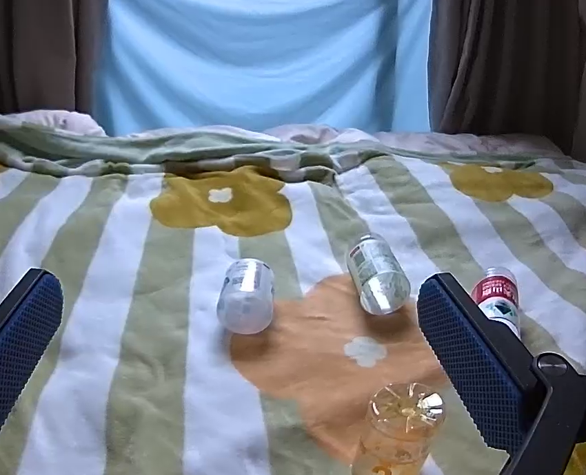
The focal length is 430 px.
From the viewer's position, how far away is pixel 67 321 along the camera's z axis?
0.433 m

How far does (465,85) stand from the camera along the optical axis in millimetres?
1188

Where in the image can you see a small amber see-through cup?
(398,438)

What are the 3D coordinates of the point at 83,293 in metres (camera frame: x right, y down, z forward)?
(-0.256, 0.079, 0.483)

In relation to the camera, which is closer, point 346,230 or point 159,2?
point 346,230

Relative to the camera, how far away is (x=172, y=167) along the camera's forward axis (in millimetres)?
821

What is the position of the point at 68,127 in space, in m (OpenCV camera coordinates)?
(-0.494, -0.231, 0.820)

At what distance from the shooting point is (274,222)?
69.1 centimetres

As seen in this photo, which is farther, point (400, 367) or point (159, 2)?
point (159, 2)

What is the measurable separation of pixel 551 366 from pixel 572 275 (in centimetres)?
60.8

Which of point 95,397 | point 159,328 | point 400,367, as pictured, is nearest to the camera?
point 95,397

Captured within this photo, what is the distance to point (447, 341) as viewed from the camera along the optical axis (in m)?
0.101

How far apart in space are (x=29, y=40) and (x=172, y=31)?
0.441m

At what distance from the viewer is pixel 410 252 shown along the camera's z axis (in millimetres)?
631

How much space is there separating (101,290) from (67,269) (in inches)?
2.54

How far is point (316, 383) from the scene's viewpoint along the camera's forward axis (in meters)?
0.403

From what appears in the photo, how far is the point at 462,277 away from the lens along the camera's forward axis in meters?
0.575

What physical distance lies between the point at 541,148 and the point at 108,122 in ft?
4.503
